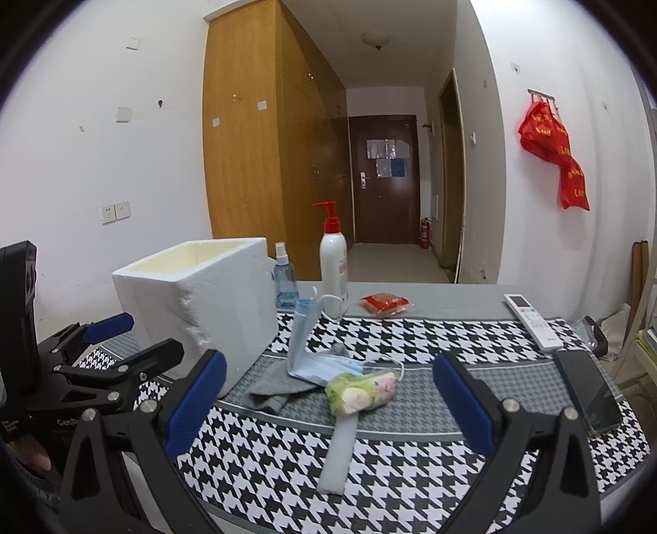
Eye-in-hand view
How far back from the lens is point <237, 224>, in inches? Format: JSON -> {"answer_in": 62.4}
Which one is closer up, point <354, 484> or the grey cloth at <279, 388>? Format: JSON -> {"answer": "point <354, 484>"}
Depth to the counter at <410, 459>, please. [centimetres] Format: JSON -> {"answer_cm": 18.3}
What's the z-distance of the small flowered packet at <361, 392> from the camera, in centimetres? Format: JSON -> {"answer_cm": 23.4}
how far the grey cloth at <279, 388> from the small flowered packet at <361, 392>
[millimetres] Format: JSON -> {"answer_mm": 95}
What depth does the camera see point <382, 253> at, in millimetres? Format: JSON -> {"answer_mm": 3396}
